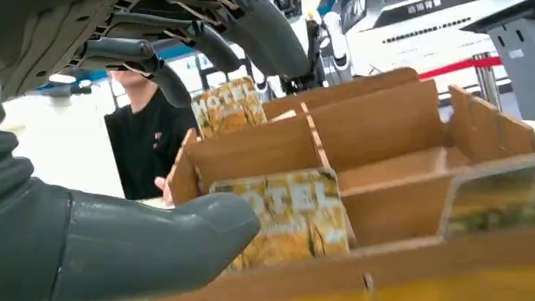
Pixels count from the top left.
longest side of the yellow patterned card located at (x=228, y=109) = 5.4cm
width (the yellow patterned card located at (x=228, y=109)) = 3.8cm
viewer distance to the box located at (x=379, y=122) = 25.1cm
